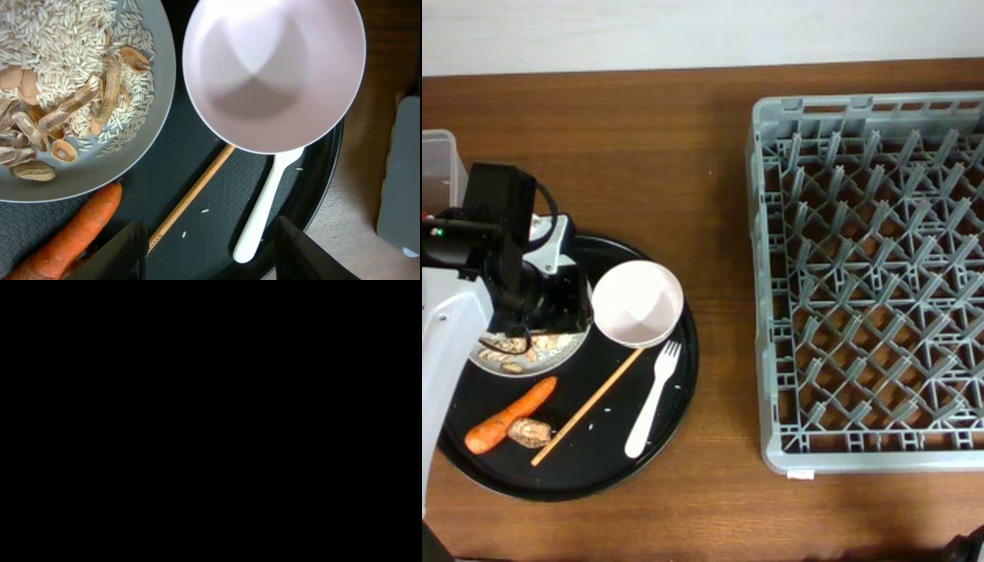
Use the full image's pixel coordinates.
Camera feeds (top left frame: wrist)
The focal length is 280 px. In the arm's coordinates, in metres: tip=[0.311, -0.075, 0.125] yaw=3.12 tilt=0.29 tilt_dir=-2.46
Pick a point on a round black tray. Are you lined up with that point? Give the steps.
Round black tray: pixel (314, 176)
Where the gripper would land: (174, 132)
Offset right in the image ≈ 0.127 m
Offset up in the image ≈ -0.048 m
Image right, in the arm's axes = (cos(yaw), sin(yaw)) = (cos(3.12), sin(3.12)) = (-1.000, 0.022)
Image up, in the arm's axes = (-sin(yaw), cos(yaw)) = (-0.022, -1.000)
Move = offset right × image right + offset up × image up = 0.127 × (-1.000, 0.022) + (-0.048) × (-0.022, -1.000) = (-0.126, 0.051) m
Goal = tip + move = (0.311, -0.075) + (-0.126, 0.051) = (0.185, -0.024) m
Length of the move = √((-0.126)² + 0.051²) = 0.136 m
Lined up (within 0.02 m)? 0.136 ≥ 0.02, so no
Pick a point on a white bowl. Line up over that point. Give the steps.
White bowl: pixel (273, 61)
Where the gripper would land: (174, 132)
Offset right in the image ≈ 0.080 m
Offset up in the image ≈ 0.055 m
Image right, in the arm's axes = (cos(yaw), sin(yaw)) = (cos(3.12), sin(3.12)) = (-1.000, 0.022)
Image up, in the arm's axes = (-sin(yaw), cos(yaw)) = (-0.022, -1.000)
Move = offset right × image right + offset up × image up = 0.080 × (-1.000, 0.022) + 0.055 × (-0.022, -1.000) = (-0.081, -0.053) m
Goal = tip + move = (0.311, -0.075) + (-0.081, -0.053) = (0.230, -0.128) m
Length of the move = √((-0.081)² + (-0.053)²) = 0.097 m
Lined up before moving (within 0.02 m)? 0.097 ≥ 0.02, so no
